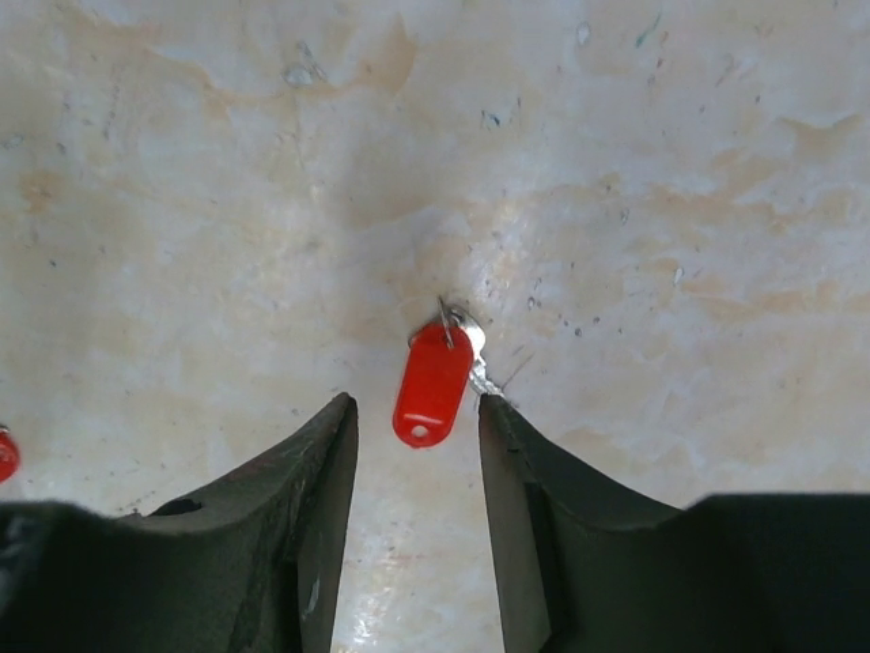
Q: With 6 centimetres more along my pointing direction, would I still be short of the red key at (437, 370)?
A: no
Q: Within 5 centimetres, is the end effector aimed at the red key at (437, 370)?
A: yes
